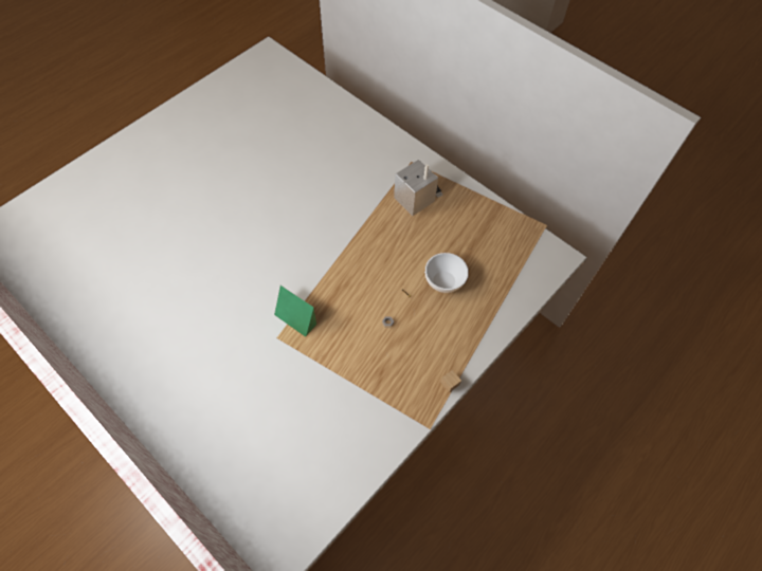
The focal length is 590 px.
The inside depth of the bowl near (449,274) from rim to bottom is 3.8 centimeters.
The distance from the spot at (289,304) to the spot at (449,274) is 32.0 centimeters.
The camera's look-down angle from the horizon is 61 degrees.
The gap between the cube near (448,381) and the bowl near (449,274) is 15.4 centimeters.
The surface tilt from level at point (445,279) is 0 degrees.
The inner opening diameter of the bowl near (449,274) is 7.8 centimeters.
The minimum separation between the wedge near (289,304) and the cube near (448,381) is 25.5 centimeters.
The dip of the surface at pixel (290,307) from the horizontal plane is 65 degrees.
